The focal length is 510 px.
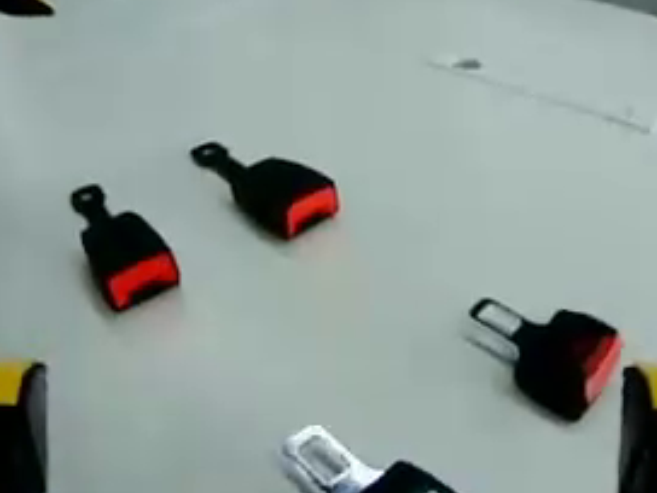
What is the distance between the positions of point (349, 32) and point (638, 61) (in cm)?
45.7

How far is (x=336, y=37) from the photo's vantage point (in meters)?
0.706

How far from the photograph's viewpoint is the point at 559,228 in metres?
0.352

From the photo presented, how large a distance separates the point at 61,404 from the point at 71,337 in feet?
0.164

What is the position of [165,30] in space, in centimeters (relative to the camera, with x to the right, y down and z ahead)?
(-28.0, -36.1, 78.0)

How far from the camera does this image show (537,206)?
374mm

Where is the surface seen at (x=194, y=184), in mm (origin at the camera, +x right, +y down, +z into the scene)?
(-110, -49, 406)

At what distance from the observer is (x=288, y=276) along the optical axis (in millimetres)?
323

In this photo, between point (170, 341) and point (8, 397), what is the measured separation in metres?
0.197

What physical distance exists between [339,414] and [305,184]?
0.164 meters

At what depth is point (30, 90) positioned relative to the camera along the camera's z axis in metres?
0.590

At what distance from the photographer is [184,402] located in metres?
0.250

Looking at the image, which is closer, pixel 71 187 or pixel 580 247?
pixel 580 247

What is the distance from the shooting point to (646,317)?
0.913 ft

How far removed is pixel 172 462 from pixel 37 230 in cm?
23.3

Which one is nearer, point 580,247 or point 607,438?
point 607,438

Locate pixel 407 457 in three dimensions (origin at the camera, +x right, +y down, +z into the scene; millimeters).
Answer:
(37, 102, 226)

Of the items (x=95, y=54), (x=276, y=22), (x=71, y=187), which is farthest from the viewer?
(x=276, y=22)

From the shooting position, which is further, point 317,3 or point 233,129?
point 317,3

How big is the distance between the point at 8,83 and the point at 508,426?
74.8 cm

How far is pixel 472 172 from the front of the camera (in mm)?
412

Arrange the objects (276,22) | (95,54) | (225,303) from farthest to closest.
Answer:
(276,22), (95,54), (225,303)

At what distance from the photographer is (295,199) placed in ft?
1.106
